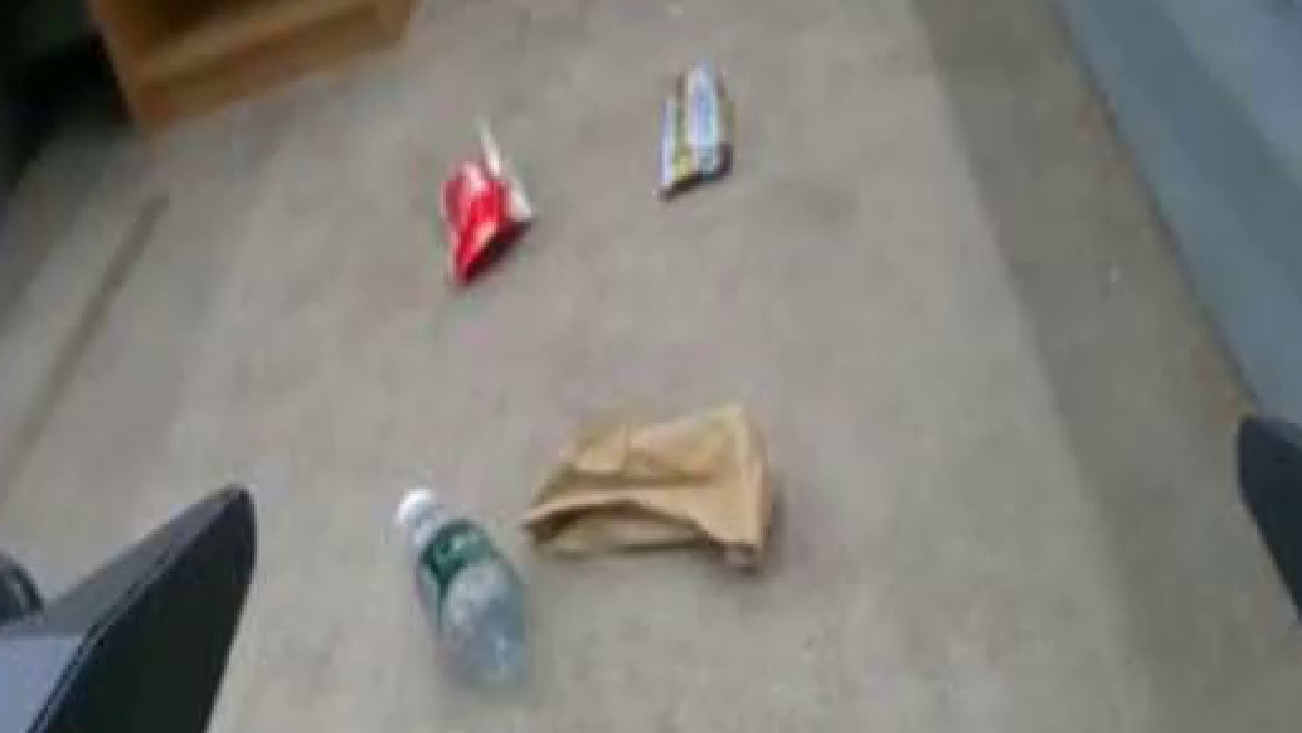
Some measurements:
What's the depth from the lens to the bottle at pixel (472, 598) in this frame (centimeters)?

80.9

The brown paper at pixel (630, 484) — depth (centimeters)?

86.4

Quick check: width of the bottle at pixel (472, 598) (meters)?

0.059

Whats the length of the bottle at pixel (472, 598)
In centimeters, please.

16.1

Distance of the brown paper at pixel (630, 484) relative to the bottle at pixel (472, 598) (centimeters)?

12.7

